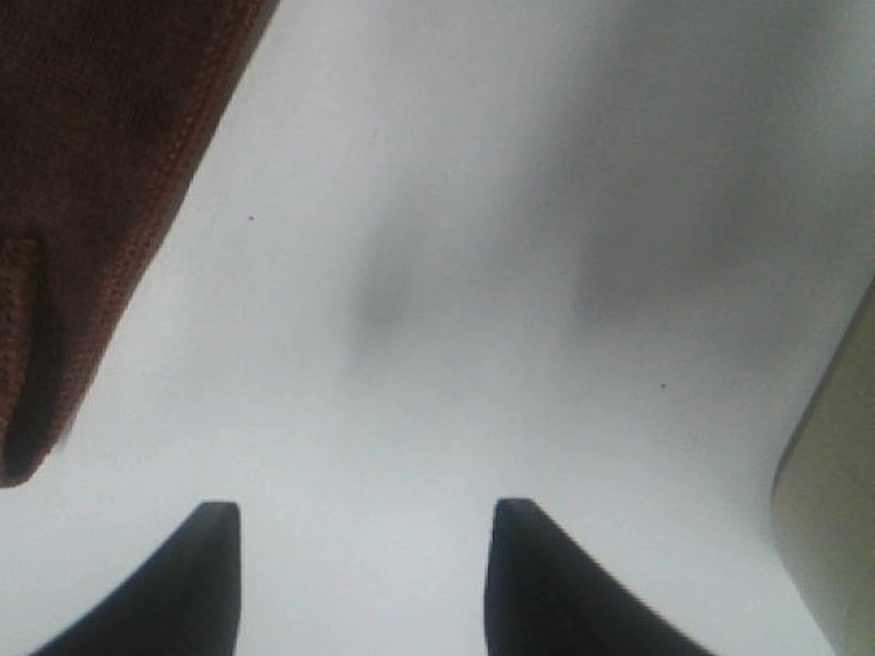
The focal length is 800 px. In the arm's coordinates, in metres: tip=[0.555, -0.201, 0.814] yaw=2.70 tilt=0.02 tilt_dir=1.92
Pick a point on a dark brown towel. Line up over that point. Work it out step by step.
Dark brown towel: at (31, 130)
Going straight down, the gripper lands at: (353, 381)
Gap right in the picture ≈ -0.061 m
Gap up in the picture ≈ 0.055 m
Picture right, in the arm's axes = (cos(yaw), sin(yaw)) = (cos(2.70), sin(2.70)) = (-0.904, 0.427)
Picture up, in the arm's axes = (-sin(yaw), cos(yaw)) = (-0.427, -0.904)
Move = gap right × picture right + gap up × picture up = -0.061 × (-0.904, 0.427) + 0.055 × (-0.427, -0.904) = (0.032, -0.076) m
Target = tip + move = (0.555, -0.201) + (0.032, -0.076) = (0.587, -0.277) m
Distance to move = √(0.032² + (-0.076)²) = 0.082 m
Lined up already (within 0.02 m)? 0.082 ≥ 0.02, so no
